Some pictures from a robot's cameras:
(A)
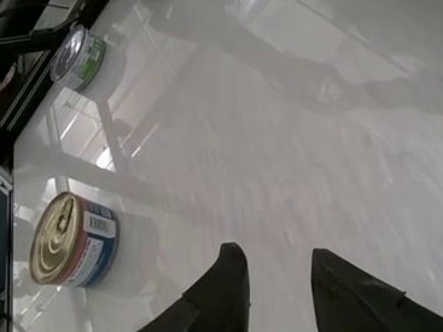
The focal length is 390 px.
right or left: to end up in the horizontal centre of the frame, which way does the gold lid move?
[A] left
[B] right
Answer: [B] right
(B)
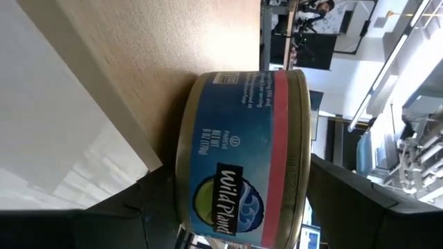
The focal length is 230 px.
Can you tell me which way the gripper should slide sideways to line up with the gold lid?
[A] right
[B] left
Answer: [A] right
